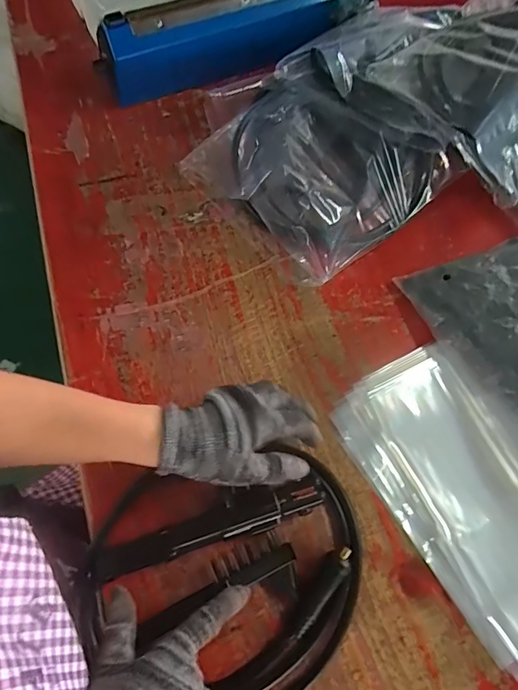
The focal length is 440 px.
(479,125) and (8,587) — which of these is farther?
(479,125)

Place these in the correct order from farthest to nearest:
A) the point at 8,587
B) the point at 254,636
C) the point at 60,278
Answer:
the point at 60,278 → the point at 254,636 → the point at 8,587

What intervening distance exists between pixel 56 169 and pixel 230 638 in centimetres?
54.3

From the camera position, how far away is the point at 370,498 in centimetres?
42.6

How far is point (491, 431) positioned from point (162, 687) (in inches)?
14.81

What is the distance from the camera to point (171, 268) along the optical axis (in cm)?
50.7

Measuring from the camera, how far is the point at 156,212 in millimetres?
531

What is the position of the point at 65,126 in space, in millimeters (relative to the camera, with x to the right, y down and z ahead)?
(-252, -284, 575)

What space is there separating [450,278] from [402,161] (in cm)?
17.4

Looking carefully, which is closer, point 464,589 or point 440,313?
point 464,589

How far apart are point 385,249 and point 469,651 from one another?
0.42 meters

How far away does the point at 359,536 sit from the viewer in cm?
41.1

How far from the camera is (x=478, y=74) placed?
584 millimetres

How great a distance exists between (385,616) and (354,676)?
53 millimetres

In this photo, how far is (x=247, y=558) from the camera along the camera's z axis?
39.7 cm

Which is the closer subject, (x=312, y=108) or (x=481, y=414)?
(x=481, y=414)

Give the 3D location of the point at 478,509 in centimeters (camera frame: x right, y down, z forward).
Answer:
(21.2, 15.9, 42.8)

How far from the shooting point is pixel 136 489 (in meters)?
0.41

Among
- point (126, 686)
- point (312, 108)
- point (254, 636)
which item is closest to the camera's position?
point (126, 686)

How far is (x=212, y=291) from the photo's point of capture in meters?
0.50

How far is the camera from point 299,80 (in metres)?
0.60

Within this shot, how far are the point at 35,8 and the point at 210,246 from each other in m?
0.56

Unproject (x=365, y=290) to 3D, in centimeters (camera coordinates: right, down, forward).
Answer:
(12.5, -6.4, 51.7)
